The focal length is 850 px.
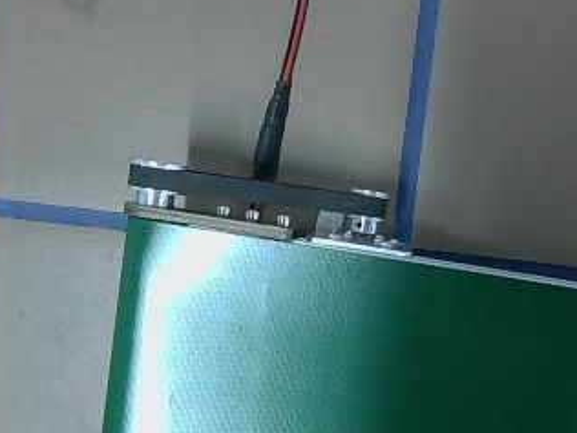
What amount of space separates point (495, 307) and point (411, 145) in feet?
0.365

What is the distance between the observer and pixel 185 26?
46.1 cm

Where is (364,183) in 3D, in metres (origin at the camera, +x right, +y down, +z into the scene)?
(0.041, -0.018, 0.455)

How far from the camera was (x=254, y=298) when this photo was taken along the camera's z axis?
391mm

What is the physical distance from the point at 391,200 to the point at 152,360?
152 millimetres

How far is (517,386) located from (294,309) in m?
0.108

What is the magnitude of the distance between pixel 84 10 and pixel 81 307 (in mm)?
162

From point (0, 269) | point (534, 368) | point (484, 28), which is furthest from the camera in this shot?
point (0, 269)

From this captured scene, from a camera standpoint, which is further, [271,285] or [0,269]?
[0,269]

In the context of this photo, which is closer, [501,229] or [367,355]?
[367,355]

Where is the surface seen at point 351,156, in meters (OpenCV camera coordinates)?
(0.034, -0.032, 0.454)

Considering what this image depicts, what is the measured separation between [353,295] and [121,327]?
11.1cm

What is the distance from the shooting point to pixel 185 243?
39.4cm

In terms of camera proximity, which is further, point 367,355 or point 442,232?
point 442,232

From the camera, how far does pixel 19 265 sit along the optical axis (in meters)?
0.482

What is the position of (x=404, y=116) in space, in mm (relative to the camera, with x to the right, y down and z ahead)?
(61, -53, 449)

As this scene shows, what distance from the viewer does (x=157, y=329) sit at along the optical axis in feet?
1.301

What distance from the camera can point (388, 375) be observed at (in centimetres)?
38.5

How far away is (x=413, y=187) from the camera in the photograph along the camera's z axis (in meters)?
0.451

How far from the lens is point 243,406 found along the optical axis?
0.394 metres

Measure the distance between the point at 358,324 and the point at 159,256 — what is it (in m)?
0.097

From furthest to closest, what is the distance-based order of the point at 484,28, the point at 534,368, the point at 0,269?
the point at 0,269
the point at 484,28
the point at 534,368

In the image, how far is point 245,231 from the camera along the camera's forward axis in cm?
39.3
